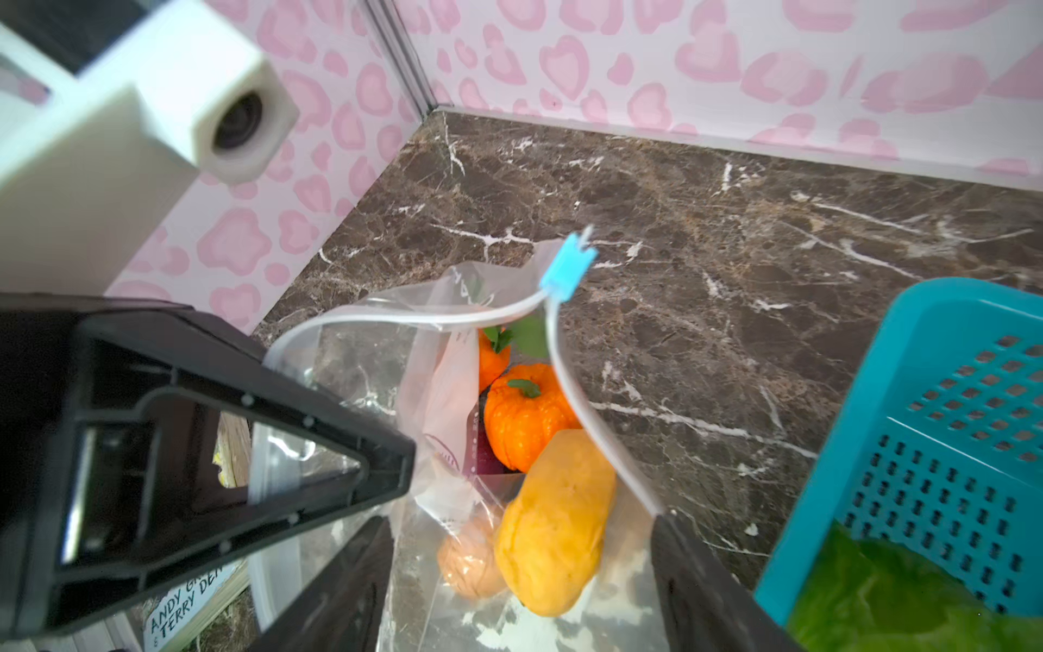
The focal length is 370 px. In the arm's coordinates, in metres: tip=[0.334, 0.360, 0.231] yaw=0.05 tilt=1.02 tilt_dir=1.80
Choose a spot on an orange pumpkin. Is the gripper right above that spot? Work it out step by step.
Orange pumpkin: at (522, 417)
Where the gripper would land: (573, 543)
Error right in the picture ≈ -0.031 m
Error up in the picture ≈ 0.069 m
Picture right, in the arm's axes = (cos(yaw), sin(yaw)) = (cos(0.05), sin(0.05)) = (0.999, 0.050)
Picture up, in the arm's axes = (-sin(yaw), cos(yaw)) = (-0.050, 0.999)
Move = error right × picture right + error up × picture up = -0.031 × (0.999, 0.050) + 0.069 × (-0.050, 0.999) = (-0.034, 0.067) m
New position = tip + move = (0.334, 0.360) + (-0.034, 0.067) = (0.300, 0.427) m
Distance to move = √((-0.034)² + 0.067²) = 0.075 m
Lined up (within 0.02 m)? 0.075 ≥ 0.02, so no
